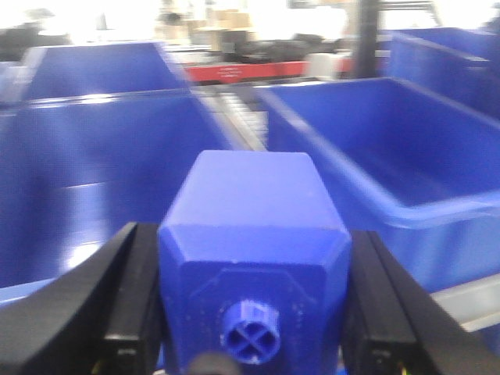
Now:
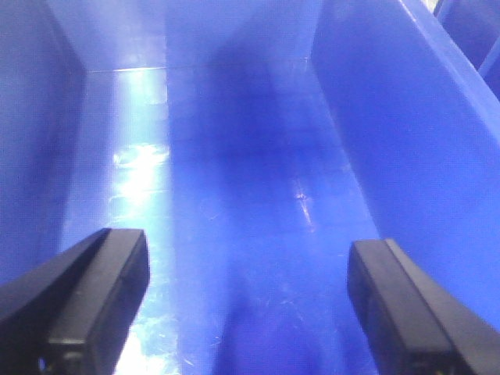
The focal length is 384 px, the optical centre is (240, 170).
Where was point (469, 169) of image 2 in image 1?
[396, 206]
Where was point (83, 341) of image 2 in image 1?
on the gripper
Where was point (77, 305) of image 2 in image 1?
on the gripper
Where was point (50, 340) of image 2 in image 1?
on the gripper
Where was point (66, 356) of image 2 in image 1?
on the gripper
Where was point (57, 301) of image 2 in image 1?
on the gripper
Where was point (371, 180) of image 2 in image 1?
hidden
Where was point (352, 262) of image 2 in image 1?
on the gripper
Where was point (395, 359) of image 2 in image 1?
on the gripper
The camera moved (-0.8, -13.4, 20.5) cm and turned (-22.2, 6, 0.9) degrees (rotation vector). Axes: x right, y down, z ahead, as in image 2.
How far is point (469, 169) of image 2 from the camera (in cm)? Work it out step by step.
Match in image 1: (396, 206)
Lens distortion: small
Corrected for the turn = (396, 206) rotated by (22.2, -6, -0.9) degrees = (355, 53)
Disparity in y = 53 - 169 = -116 px
Pixels from centre = 53 - 170 = -117 px
Depth = (focal length * move down - pixels from centre * move ahead) / disparity = (384 * (-13.4) - (-117) * 20.5) / (-116) = (-5145.6 - (-2398.5)) / (-116) = -2747.1 / (-116) = 23.7 cm
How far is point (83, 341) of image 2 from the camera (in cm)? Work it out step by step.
Match in image 1: it moves with the camera, so can't triangulate
Depth ~ 7.3 cm
